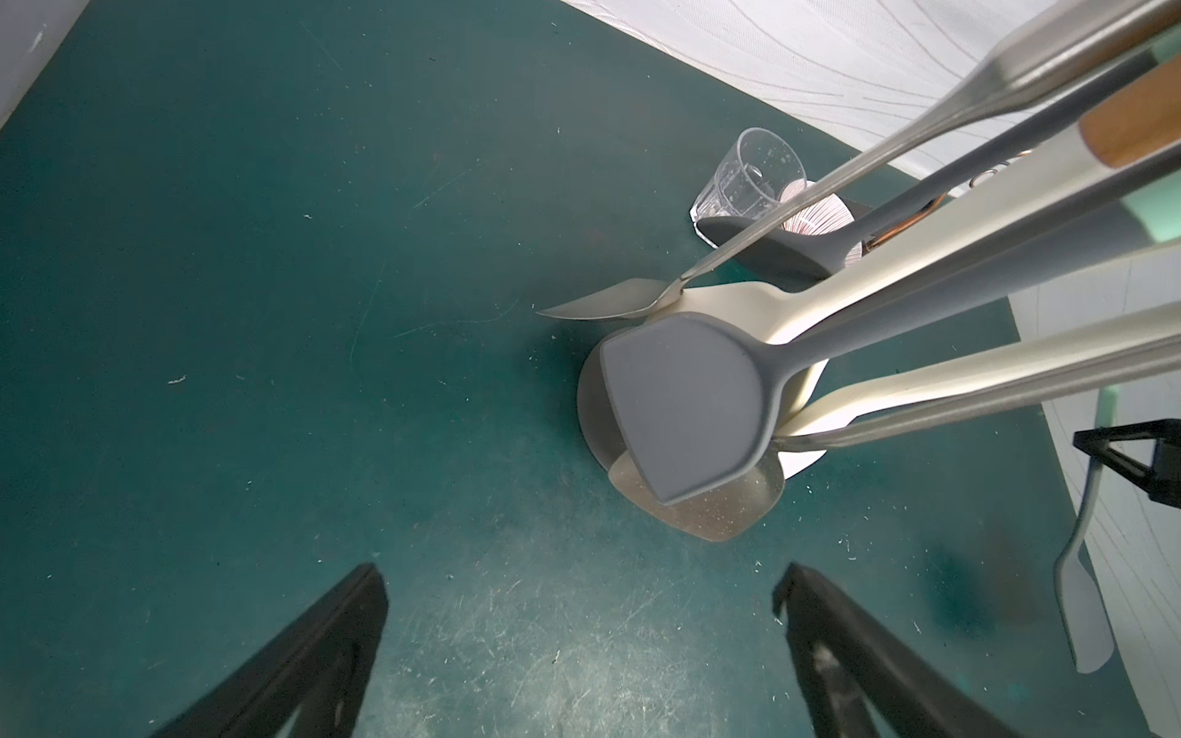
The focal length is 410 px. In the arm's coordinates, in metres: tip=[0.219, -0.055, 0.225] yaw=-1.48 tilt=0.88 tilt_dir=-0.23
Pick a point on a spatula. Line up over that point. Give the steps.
Spatula: pixel (1043, 63)
Going straight down, the gripper lands at: (473, 542)
Offset right in the image ≈ 0.106 m
Offset up in the image ≈ 0.122 m
Image right, in the arm's axes = (cos(yaw), sin(yaw)) = (cos(-1.48), sin(-1.48)) = (0.091, -0.996)
Image up, in the arm's axes = (-sin(yaw), cos(yaw)) = (0.996, 0.091)
Move = offset right × image right + offset up × image up = 0.106 × (0.091, -0.996) + 0.122 × (0.996, 0.091) = (0.131, -0.094) m
Target = tip + move = (0.219, -0.055) + (0.131, -0.094) = (0.350, -0.149) m
Length of the move = √(0.131² + (-0.094)²) = 0.161 m
Lined up to begin with (within 0.02 m)? 0.161 ≥ 0.02, so no
